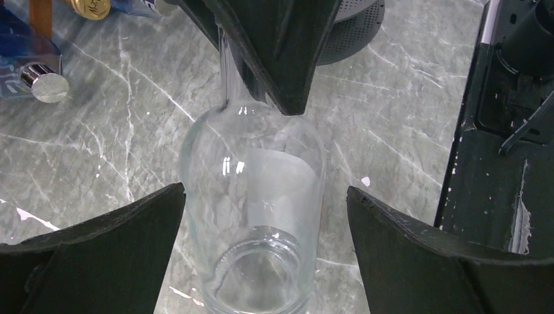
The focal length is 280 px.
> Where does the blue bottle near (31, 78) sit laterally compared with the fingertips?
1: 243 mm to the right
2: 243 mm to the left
2: 243 mm to the left
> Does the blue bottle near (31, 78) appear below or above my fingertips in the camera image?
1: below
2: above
2: above
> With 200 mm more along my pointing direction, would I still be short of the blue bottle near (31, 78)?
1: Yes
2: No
2: No
